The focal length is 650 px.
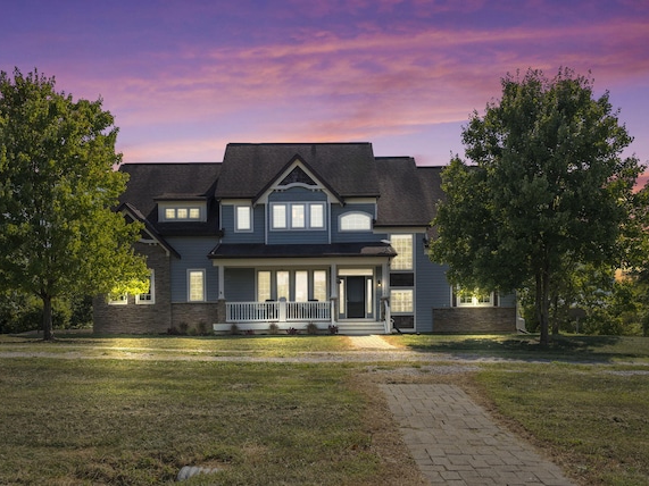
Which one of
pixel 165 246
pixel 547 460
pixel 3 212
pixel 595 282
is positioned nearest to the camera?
pixel 547 460

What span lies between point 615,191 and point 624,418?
15201 millimetres

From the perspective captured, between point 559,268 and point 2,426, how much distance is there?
68.9ft

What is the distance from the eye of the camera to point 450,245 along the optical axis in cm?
2637

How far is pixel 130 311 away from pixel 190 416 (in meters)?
23.8

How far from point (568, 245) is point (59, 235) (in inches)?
733

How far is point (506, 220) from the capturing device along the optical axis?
24.5m

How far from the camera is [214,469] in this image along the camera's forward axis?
25.8ft

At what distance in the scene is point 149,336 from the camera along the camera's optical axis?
29.3 m

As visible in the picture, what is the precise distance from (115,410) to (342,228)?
77.3 feet

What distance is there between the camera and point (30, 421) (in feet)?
33.2

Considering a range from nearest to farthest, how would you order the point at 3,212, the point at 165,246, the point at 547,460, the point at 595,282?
the point at 547,460 < the point at 3,212 < the point at 595,282 < the point at 165,246

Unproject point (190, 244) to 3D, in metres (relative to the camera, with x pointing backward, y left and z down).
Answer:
(-33.69, 7.00, 0.09)

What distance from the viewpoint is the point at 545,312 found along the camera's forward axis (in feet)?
83.8

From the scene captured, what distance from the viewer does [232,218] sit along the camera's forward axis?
111ft

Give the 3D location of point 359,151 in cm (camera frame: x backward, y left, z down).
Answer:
(-3698, -202, -524)

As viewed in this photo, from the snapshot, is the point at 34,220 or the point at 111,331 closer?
the point at 34,220

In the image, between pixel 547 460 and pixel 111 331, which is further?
pixel 111 331

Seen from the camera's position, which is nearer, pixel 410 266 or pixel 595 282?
pixel 595 282

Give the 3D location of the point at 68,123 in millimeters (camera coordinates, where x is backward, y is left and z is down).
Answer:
(-24068, 9547, -4476)

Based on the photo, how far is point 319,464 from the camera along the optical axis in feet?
26.2

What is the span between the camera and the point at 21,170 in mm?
23311

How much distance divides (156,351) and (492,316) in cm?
2011
